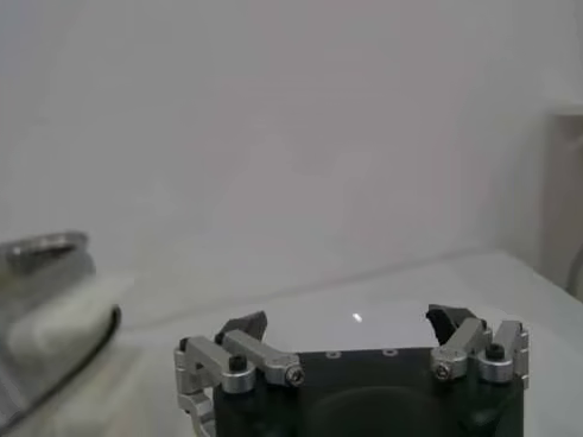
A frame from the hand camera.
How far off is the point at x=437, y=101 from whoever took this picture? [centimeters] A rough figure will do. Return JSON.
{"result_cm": 61}

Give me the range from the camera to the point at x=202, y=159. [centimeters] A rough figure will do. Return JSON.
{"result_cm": 63}

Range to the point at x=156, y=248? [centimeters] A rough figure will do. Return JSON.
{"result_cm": 67}

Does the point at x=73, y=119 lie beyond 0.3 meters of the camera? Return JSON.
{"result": true}

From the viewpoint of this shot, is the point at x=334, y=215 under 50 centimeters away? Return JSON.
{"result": false}

